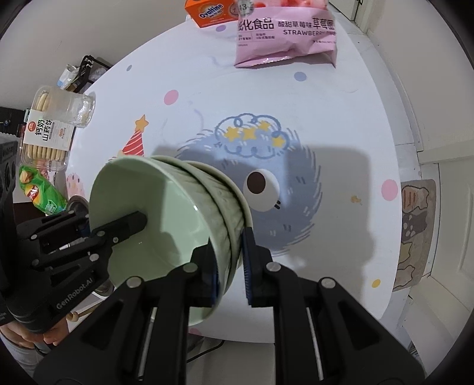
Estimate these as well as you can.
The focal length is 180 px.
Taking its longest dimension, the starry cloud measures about 8.7 cm.
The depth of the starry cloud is 19.4 cm.
